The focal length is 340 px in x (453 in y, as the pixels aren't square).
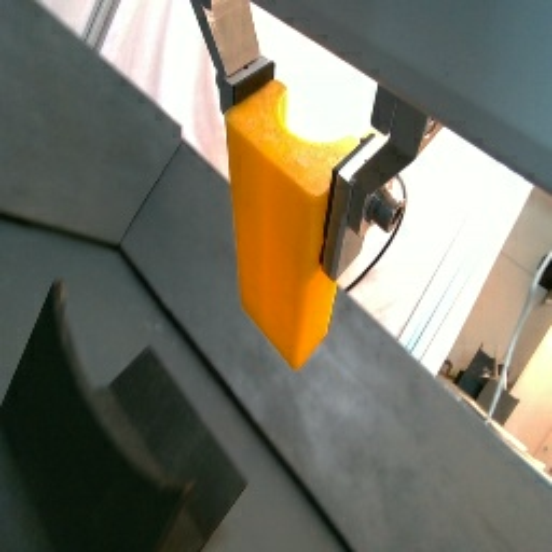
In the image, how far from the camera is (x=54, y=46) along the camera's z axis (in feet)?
1.36

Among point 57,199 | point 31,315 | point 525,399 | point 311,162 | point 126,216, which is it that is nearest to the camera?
point 311,162

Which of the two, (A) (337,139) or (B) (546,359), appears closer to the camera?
(A) (337,139)

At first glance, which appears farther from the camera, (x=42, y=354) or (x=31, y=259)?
(x=31, y=259)

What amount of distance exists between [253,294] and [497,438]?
14.96 inches

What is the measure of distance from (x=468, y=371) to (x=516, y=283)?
44.02 inches

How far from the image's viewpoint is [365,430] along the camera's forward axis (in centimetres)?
38.4

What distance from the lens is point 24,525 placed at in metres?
0.17

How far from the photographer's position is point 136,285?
0.45 m

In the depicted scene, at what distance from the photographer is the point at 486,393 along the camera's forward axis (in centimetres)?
366.7

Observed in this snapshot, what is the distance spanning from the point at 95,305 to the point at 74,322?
4.5 cm

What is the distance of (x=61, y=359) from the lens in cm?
18.0

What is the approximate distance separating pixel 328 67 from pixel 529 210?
4865 millimetres

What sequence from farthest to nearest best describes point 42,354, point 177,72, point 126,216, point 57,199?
point 177,72 > point 126,216 > point 57,199 > point 42,354

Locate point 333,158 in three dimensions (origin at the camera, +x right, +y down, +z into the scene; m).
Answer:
(0.022, -0.031, 0.117)

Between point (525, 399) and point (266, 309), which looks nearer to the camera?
point (266, 309)

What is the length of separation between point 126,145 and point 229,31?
1.443ft

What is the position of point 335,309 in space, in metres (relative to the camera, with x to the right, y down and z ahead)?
(0.091, 0.032, 0.466)

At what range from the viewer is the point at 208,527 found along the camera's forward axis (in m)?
0.23

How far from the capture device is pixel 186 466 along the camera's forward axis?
243mm

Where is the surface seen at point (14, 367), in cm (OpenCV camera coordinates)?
(-17.8, 4.7, 23.3)

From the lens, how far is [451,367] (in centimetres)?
429.6

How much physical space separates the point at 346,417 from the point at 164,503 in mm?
281
